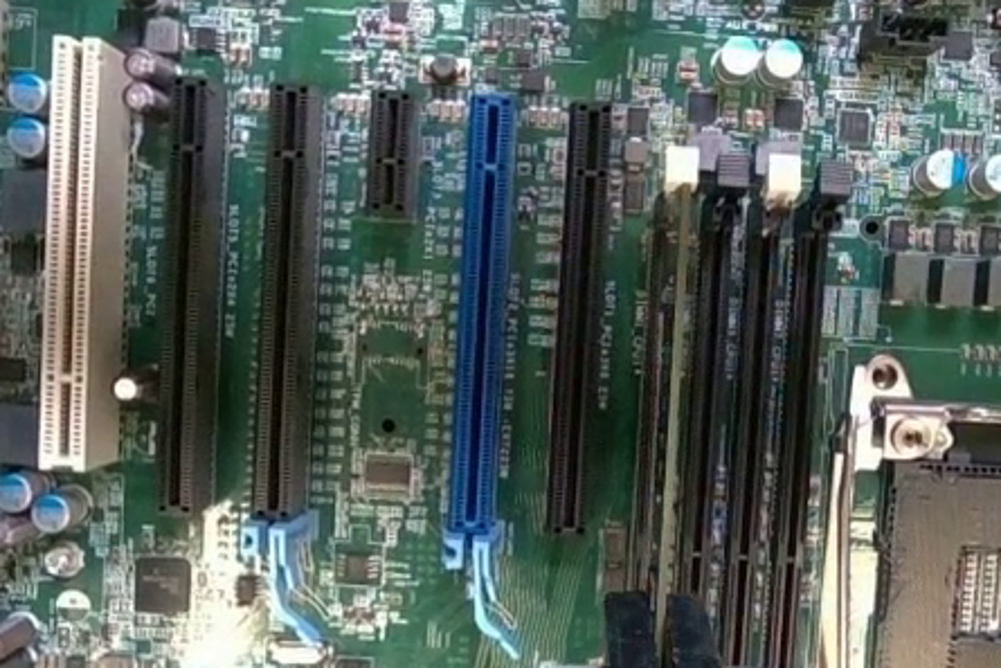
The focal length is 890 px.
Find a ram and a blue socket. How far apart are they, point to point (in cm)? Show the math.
Ram: at (660, 405), depth ~ 19.1 cm
Blue socket: at (478, 313), depth ~ 18.6 cm
Difference in the image plane ~ 4.3 cm
Depth difference = 19.1 - 18.6 = 0.5 cm
Distance = sqrt(difference in the image plane**2 + depth difference**2) = sqrt(4.3**2 + 0.5**2) = 4.3 cm
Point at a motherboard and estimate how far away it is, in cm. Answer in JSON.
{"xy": [385, 405], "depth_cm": 19.1}
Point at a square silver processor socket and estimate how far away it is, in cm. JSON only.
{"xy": [990, 585], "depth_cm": 19.7}
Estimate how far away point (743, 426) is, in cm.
19.2
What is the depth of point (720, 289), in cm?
18.8
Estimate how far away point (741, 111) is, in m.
0.190
